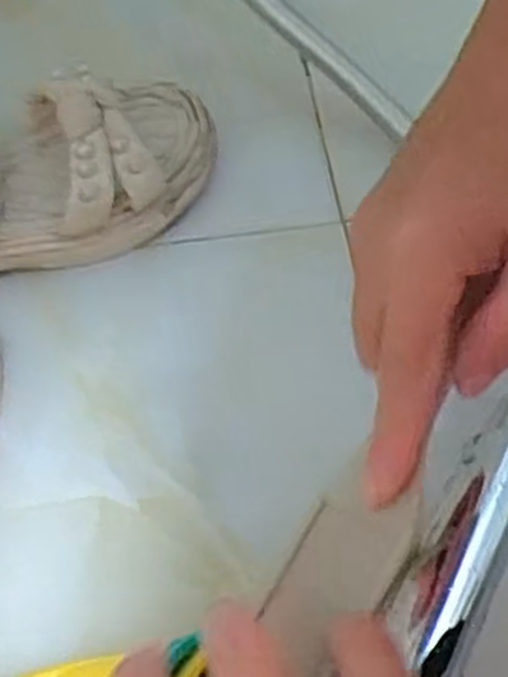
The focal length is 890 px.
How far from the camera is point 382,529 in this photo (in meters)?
0.28

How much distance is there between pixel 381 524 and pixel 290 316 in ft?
0.52

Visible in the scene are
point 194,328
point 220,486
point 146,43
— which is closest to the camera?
point 220,486

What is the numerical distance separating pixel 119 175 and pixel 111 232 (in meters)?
0.03

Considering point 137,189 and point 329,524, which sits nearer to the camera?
point 329,524

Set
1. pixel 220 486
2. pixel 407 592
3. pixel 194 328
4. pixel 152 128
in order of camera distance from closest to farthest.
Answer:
pixel 407 592
pixel 220 486
pixel 194 328
pixel 152 128

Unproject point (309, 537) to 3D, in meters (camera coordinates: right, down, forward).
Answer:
(0.019, 0.067, 0.298)

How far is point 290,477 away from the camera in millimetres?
382

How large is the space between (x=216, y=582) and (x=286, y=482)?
5.5cm

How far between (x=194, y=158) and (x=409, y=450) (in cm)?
22.6

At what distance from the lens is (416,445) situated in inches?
10.92

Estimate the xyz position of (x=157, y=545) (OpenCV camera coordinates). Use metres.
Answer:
(-0.039, 0.084, 0.359)

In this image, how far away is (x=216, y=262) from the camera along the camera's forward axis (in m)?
0.44

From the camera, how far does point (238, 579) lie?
349 mm

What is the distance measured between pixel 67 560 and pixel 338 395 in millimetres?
140

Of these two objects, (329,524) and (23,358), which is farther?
(23,358)

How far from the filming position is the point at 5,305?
0.42 m

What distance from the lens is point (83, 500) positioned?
0.37m

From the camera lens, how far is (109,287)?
42.8 cm

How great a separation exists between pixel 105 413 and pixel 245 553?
91 millimetres

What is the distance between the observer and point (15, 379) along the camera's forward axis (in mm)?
401

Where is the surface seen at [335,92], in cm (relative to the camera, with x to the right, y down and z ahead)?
(4.2, -12.8, 47.6)

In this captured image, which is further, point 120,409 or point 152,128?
point 152,128
